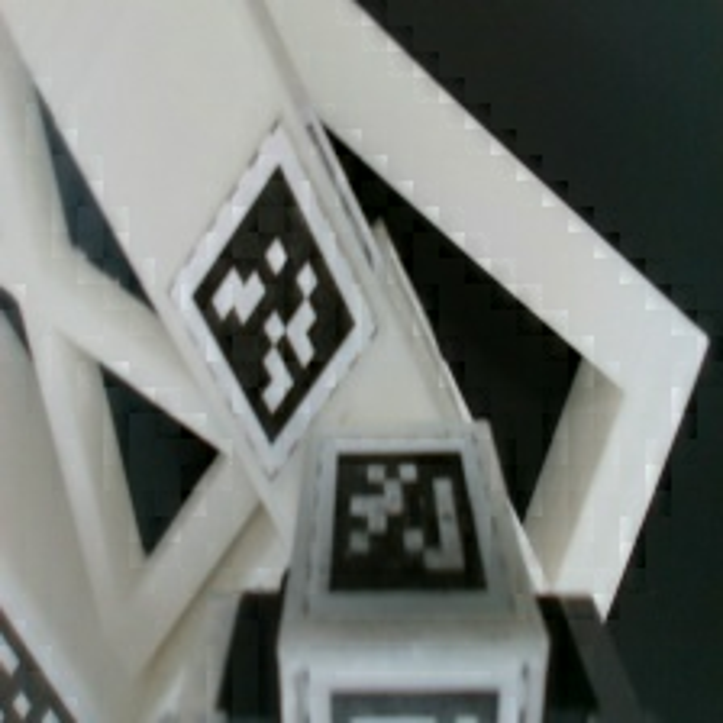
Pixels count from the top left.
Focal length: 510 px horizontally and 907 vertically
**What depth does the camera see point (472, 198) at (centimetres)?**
15.3 cm

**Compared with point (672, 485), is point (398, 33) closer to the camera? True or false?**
true

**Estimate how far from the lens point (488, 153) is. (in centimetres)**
15.1 cm

